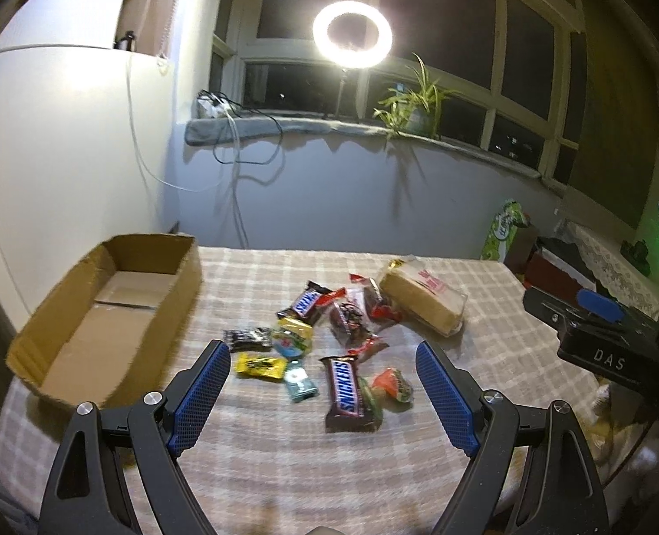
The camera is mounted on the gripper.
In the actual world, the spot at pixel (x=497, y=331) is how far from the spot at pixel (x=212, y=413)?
around 33.0 cm
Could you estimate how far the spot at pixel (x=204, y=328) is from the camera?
around 25.7 cm
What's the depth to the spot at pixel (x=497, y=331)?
around 28.6 cm
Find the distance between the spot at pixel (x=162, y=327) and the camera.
around 21.1 cm
